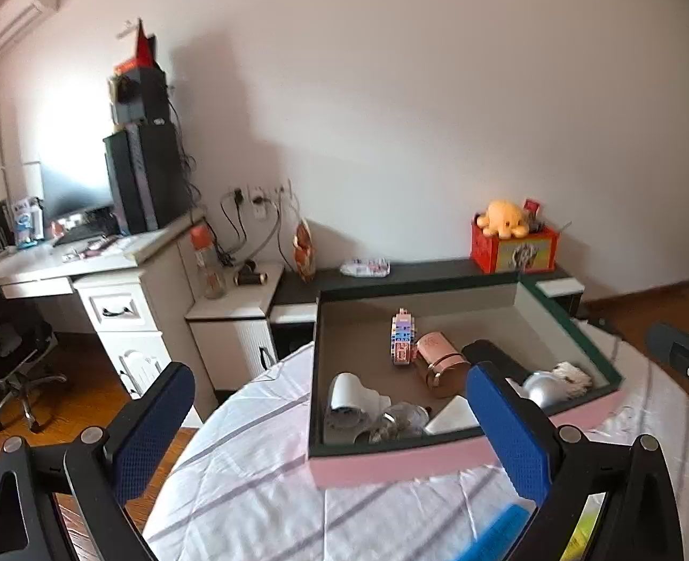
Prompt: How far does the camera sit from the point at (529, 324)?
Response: Approx. 15.0 inches

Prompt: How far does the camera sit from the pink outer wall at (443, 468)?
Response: Approx. 8.6 inches

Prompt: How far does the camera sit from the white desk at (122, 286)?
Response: Approx. 31.2 inches

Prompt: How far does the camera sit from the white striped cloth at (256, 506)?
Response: Approx. 8.1 inches

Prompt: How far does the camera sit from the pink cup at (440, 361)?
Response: Approx. 11.4 inches

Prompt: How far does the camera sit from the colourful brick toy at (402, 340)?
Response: Approx. 12.7 inches

